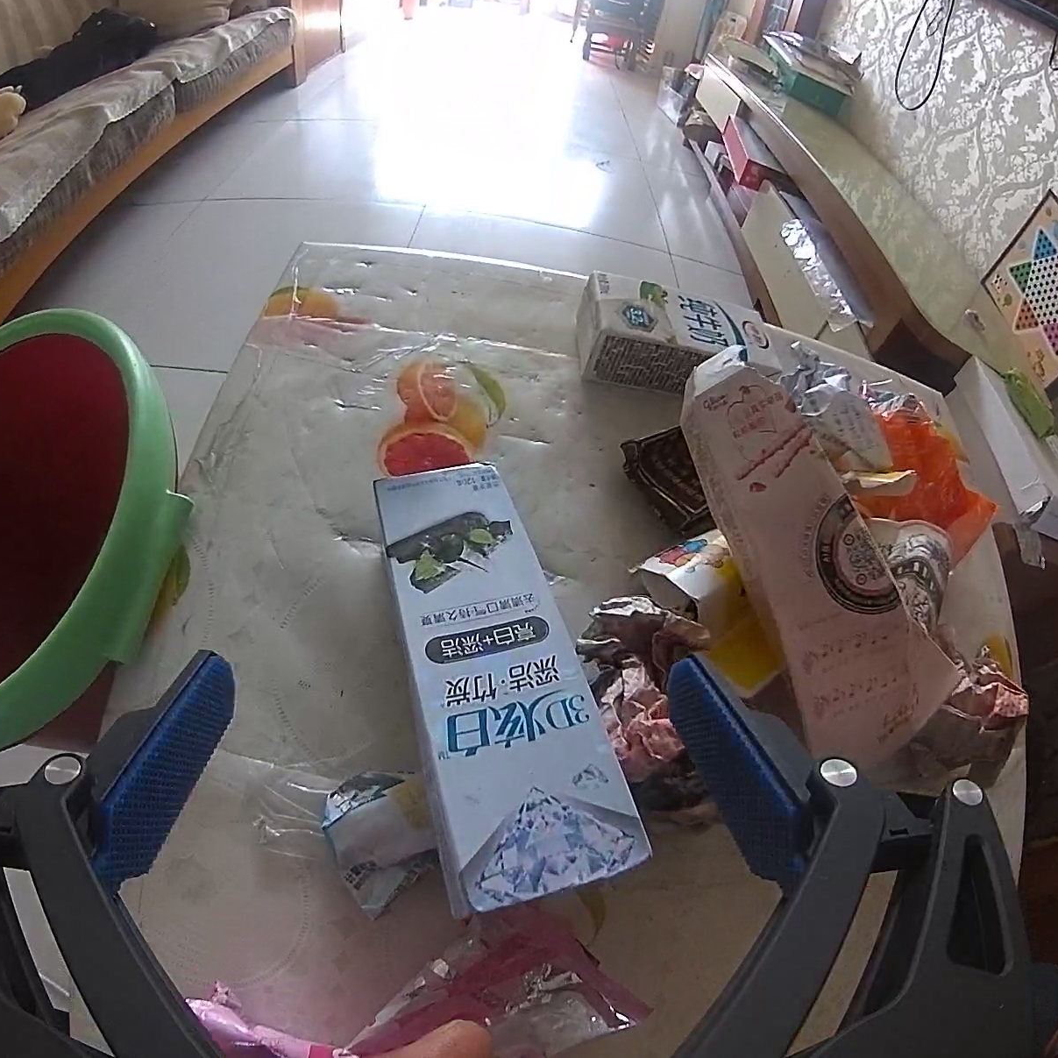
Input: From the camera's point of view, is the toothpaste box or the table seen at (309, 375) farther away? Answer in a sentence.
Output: Ranking the table and the toothpaste box by depth, the farther comes out as the table.
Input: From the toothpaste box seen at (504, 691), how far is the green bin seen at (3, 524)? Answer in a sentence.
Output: Going straight from the toothpaste box to the green bin covers 38.9 centimeters.
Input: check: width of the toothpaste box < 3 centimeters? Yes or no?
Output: No.
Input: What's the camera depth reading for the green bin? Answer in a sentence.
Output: The green bin sits 30.1 centimeters from the camera.
